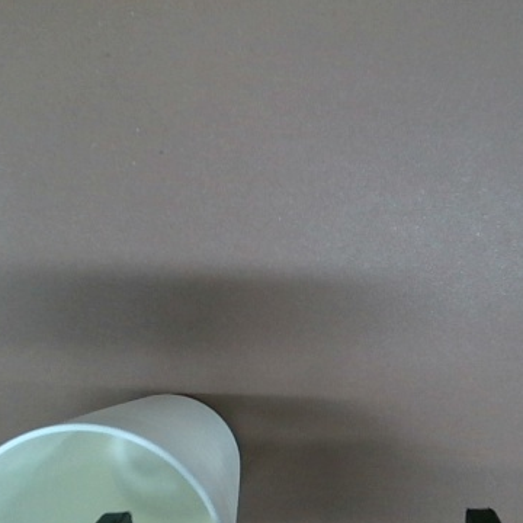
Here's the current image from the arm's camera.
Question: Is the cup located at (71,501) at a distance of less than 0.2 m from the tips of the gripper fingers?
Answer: Yes.

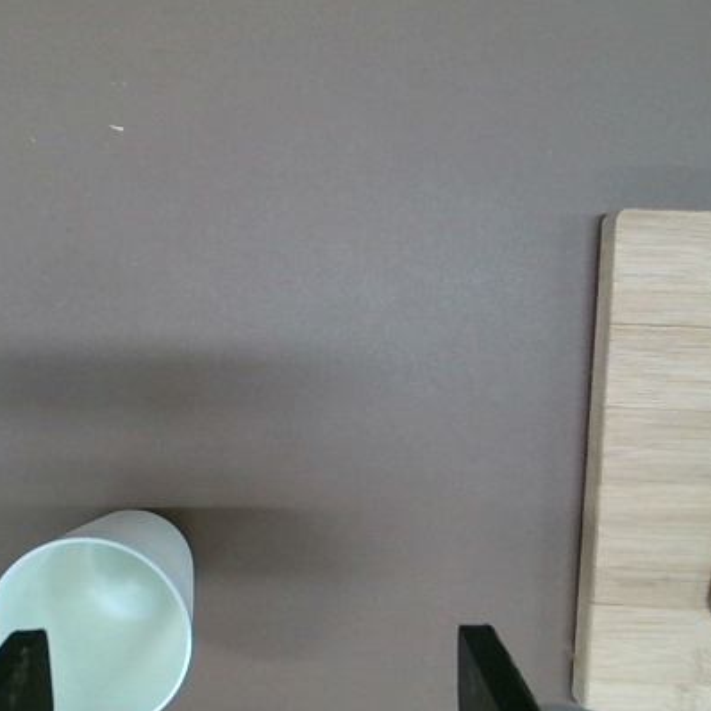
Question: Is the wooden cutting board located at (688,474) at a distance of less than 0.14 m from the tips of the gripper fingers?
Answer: No.

